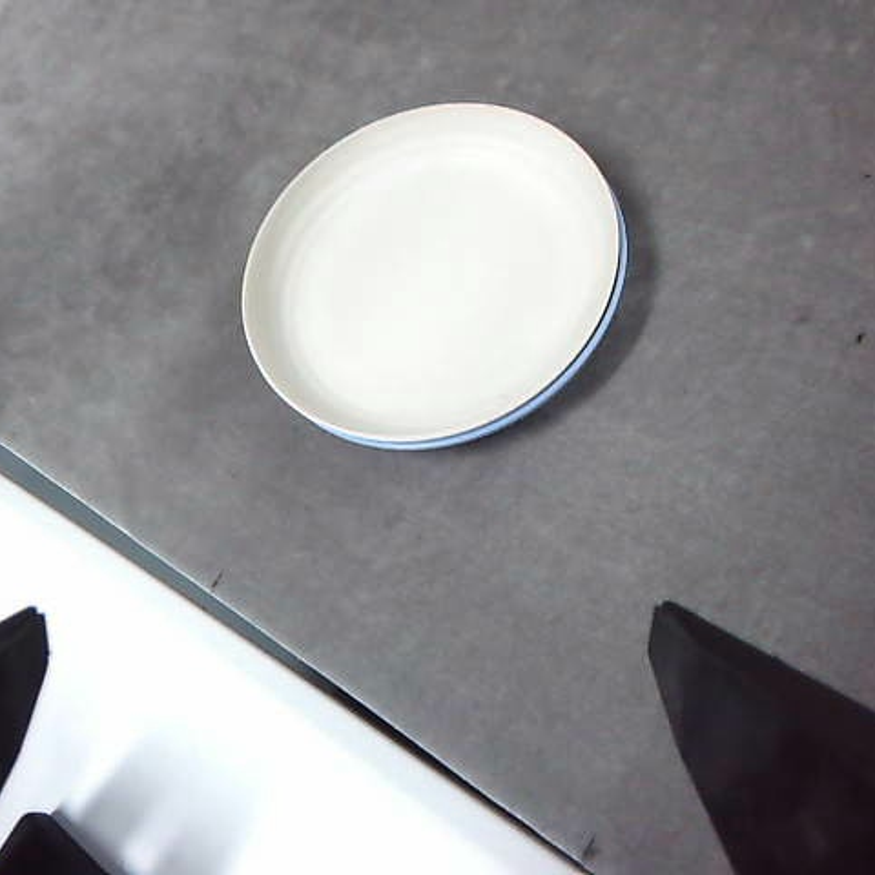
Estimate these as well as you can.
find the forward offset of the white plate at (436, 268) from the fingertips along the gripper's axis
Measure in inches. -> around 13.9 inches
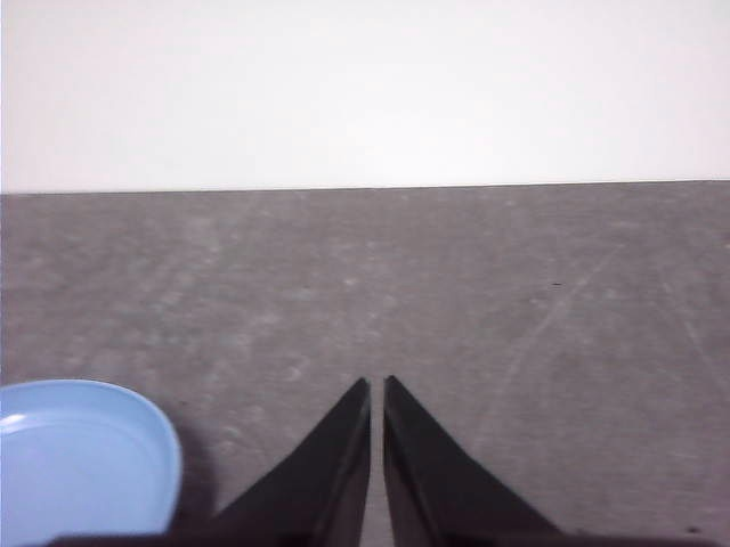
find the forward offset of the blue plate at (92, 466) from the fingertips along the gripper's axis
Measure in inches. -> around 4.8 inches
